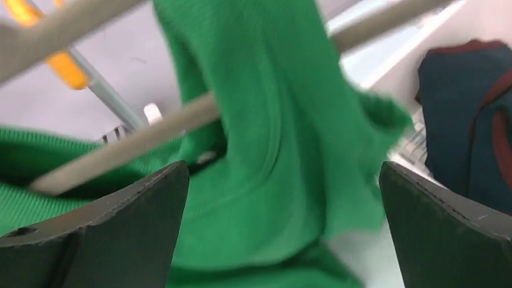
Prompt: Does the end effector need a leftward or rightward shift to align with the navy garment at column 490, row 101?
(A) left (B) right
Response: (B)

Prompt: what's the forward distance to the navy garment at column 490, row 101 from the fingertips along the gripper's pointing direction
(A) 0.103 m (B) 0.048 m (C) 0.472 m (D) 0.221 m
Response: (D)

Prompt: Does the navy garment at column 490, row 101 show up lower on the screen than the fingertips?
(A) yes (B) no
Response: (B)

